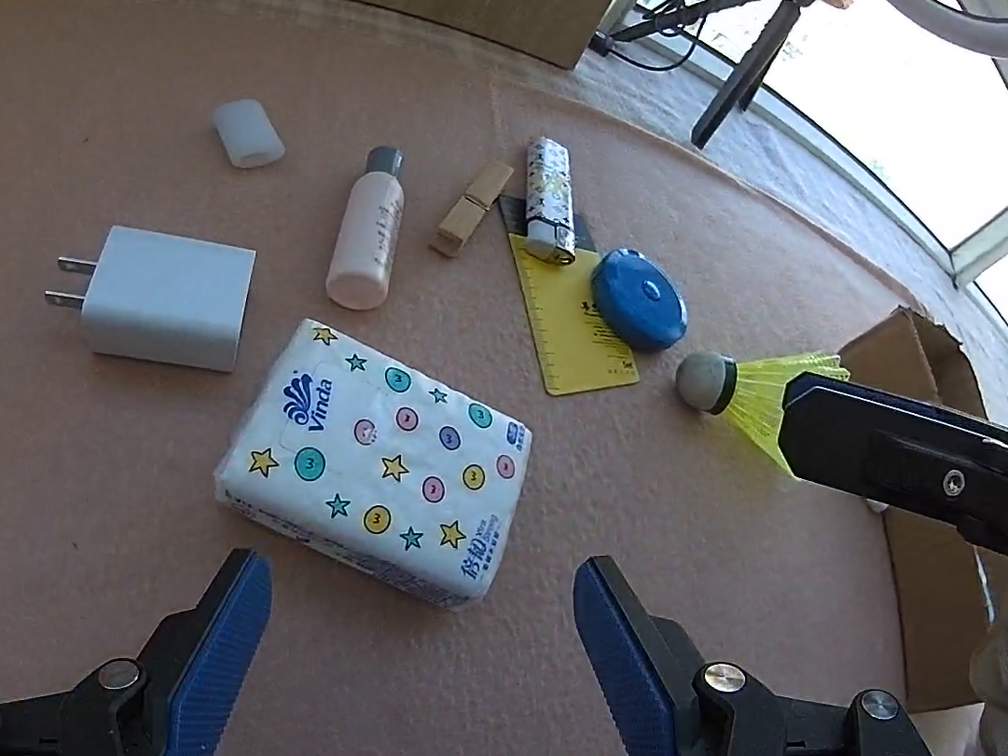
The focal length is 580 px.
In a horizontally flipped copy of this photo, is the white lotion bottle at (360, 269) to the right or left of the yellow shuttlecock? right
Cutting away the image from the top down, is the yellow shuttlecock gone before the white lotion bottle at (360, 269)? no
If the arm on the image's right takes whichever of the two is further right, which does it take, the white lotion bottle at (360, 269) or the yellow shuttlecock? the yellow shuttlecock
